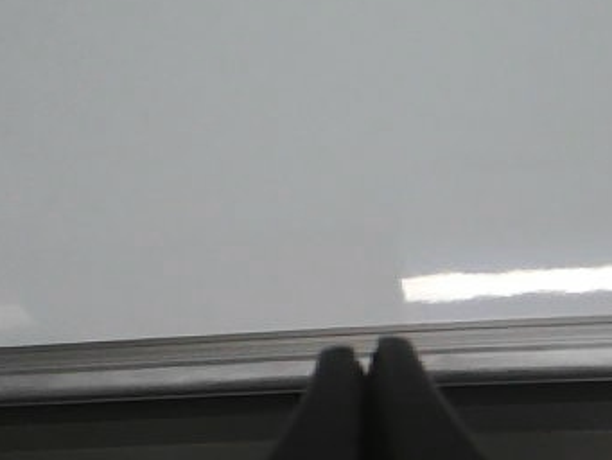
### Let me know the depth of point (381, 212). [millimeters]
325 millimeters

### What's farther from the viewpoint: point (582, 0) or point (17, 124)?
point (17, 124)

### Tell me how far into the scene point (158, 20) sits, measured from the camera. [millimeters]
354 millimeters

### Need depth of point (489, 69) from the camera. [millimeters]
318 millimeters

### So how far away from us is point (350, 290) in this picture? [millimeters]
325 millimeters

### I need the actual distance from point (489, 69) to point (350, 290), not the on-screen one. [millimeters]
96 millimeters

